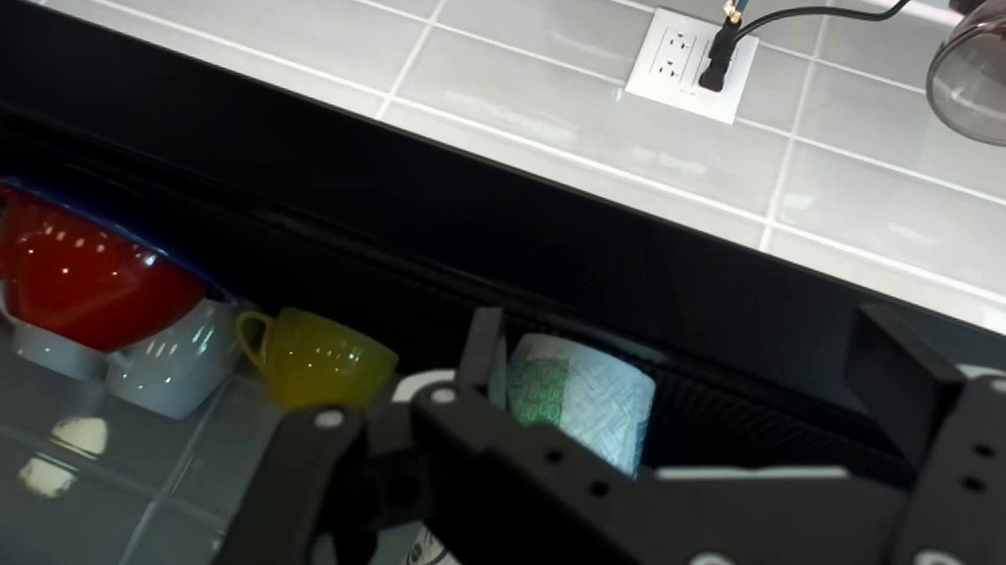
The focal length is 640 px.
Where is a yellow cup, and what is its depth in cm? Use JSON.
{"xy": [323, 365], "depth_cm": 46.3}
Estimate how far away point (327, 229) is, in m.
0.249
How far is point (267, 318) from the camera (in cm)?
47.8
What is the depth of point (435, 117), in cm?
65.5
